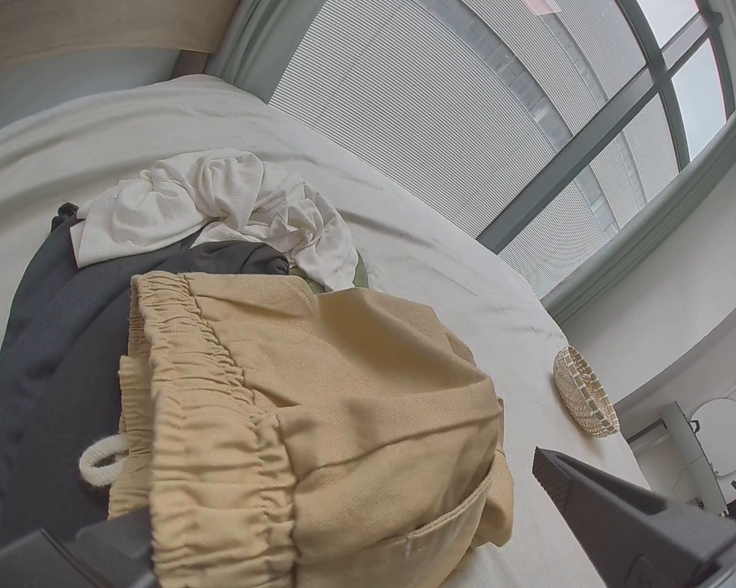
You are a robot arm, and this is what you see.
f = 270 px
Input: Estimate how far from the lens pixel (485, 358) is. Report lengths in inches. Return JSON.
Output: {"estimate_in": 17.4}
Input: Who is nearer to the camera, pixel (550, 364) or pixel (451, 148)? Return JSON.
Output: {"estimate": "pixel (550, 364)"}
Input: Out of pixel (575, 439) and pixel (229, 190), which is closer in? Return JSON.
Output: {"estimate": "pixel (229, 190)"}
Input: I'm trying to tell which is farther from the camera, pixel (492, 96) or pixel (278, 253). Return JSON.
Output: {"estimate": "pixel (492, 96)"}
